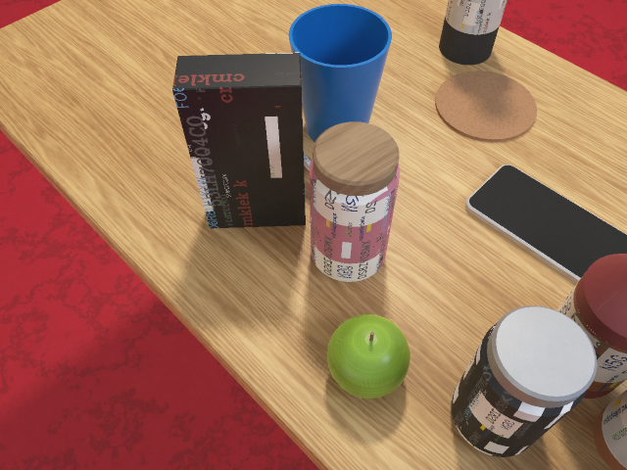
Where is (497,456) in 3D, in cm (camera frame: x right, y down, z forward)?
(12.9, 15.6, 39.9)

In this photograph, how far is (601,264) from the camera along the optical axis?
14.40 inches

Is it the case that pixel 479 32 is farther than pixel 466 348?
Yes

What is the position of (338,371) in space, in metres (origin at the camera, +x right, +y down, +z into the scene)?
(0.017, 0.095, 0.395)

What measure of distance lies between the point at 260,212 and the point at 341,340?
0.151 m

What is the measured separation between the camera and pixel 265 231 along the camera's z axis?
1.677 ft

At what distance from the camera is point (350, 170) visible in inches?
14.98

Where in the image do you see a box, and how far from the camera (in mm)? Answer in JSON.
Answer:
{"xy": [244, 136], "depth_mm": 420}

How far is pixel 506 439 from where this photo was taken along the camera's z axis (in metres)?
0.361

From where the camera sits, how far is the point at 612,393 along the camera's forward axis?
42.5 centimetres

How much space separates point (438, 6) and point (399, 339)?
0.480 meters

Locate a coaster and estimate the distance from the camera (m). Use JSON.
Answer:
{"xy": [486, 106], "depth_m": 0.597}

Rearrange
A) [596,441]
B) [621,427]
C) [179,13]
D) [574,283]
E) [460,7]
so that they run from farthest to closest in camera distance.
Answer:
[179,13] → [460,7] → [574,283] → [596,441] → [621,427]

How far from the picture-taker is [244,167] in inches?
17.63

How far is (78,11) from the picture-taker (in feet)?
2.311

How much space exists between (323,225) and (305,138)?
0.180 metres

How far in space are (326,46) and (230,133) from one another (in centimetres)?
18.4

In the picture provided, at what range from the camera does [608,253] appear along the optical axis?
48.6 centimetres

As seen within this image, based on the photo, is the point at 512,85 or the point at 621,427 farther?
the point at 512,85
